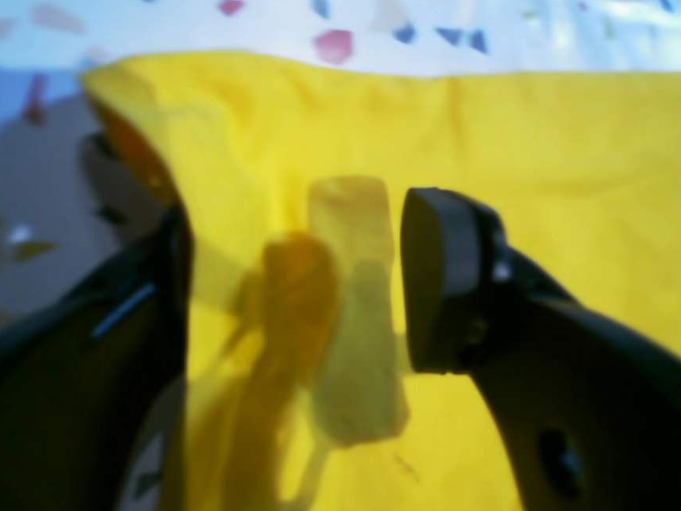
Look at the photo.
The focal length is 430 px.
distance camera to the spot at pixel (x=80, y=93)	11.8 cm
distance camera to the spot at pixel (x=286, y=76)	13.2 cm
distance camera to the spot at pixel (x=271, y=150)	12.9 cm
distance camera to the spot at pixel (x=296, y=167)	13.1 cm
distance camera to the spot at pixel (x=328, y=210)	12.2 cm
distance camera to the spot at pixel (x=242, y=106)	12.8 cm
